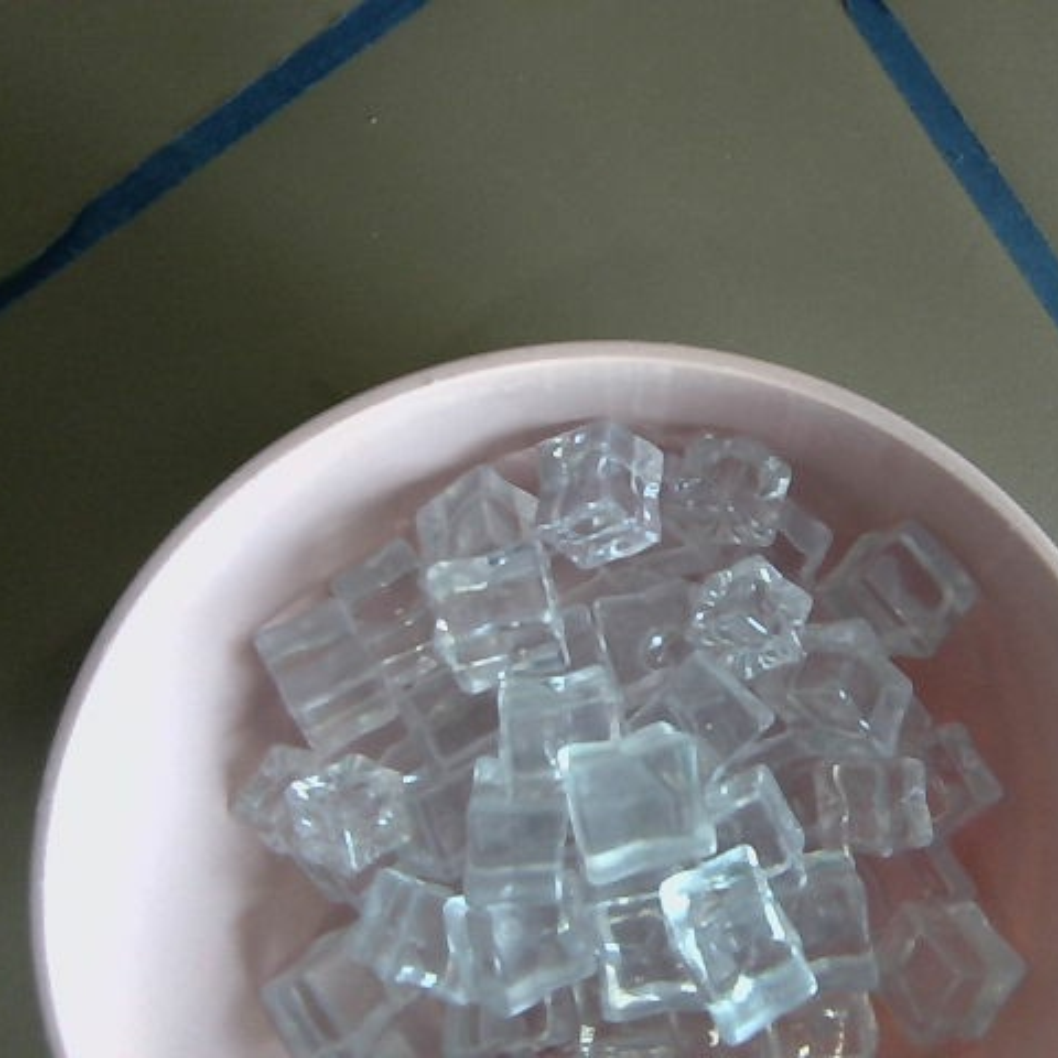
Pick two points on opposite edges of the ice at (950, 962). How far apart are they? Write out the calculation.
Real size ≈ 2.9 cm
Edges: (893, 1010), (993, 928)
Size in the image = √((993 - 893)² + (1010 - 928)²) = 129 px
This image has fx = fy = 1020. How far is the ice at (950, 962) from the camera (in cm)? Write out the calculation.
Distance from the camera = focal length × real size / size in the image = 1020 × 2.9 / 129 = 22.9 cm
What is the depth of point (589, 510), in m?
0.212
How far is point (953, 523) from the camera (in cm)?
19.5
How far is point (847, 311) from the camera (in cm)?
27.0
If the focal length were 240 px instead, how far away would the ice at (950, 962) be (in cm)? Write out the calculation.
Distance from the camera = focal length × real size / size in the image = 240 × 2.9 / 129 = 5.4 cm
